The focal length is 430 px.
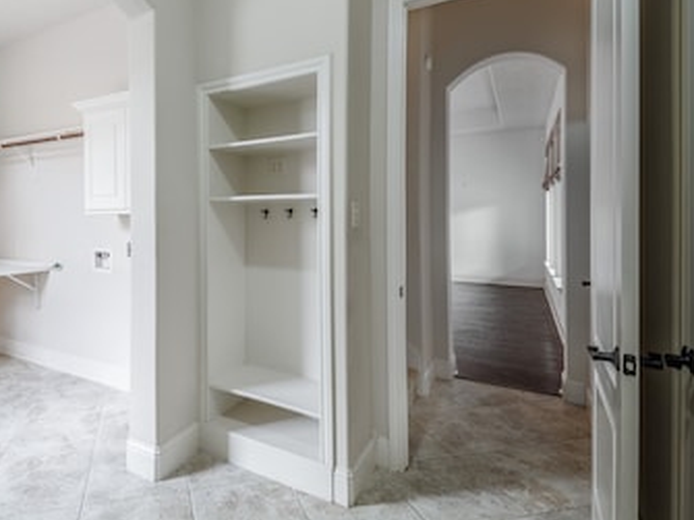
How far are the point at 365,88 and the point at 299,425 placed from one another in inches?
71.4

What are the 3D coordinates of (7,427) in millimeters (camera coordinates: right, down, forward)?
(-2162, 1063, 2341)

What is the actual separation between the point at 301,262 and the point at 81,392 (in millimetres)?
2078

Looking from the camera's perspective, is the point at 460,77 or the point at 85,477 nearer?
the point at 85,477

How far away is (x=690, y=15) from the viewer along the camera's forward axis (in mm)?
1304

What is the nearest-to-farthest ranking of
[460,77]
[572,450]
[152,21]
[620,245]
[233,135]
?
[620,245], [152,21], [233,135], [572,450], [460,77]

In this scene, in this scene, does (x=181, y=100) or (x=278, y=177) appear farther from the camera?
(x=278, y=177)

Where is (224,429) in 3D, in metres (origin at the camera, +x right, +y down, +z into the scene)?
(-0.71, 0.90, 2.29)

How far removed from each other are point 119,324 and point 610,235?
304 cm

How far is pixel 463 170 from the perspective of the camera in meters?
9.76

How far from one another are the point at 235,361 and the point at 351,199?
1.24m

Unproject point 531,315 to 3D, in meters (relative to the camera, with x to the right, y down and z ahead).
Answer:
(2.19, 0.66, 6.55)

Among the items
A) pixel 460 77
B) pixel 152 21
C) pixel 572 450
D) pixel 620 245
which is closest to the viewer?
pixel 620 245

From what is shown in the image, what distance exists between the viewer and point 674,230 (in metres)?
1.45

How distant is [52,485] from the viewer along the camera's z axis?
1.91 m

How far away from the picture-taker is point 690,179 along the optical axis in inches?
53.2

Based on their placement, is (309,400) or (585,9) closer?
(309,400)

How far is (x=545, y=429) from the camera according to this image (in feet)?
9.97

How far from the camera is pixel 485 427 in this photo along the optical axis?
299cm

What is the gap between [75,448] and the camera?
2.24 m

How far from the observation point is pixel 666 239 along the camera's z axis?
5.18ft

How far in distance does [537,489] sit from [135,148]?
8.31 feet

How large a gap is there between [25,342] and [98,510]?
2.44 meters
